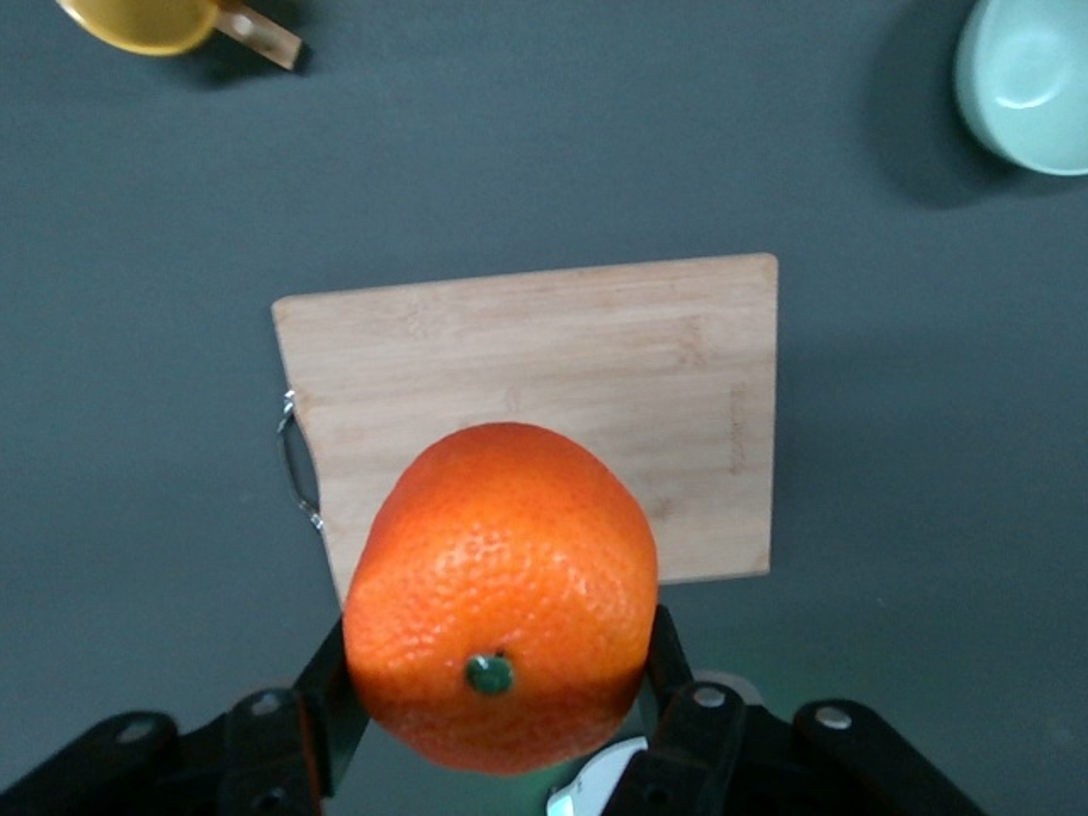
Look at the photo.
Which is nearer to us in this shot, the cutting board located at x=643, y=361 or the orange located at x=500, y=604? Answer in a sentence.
In this photo, of the cutting board located at x=643, y=361 and the orange located at x=500, y=604, the one closer to the camera is the orange.
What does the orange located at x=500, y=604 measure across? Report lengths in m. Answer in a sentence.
The true width of the orange located at x=500, y=604 is 0.059 m.
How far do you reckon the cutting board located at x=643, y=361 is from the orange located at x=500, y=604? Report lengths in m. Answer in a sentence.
The distance separating the cutting board located at x=643, y=361 and the orange located at x=500, y=604 is roughly 0.345 m.
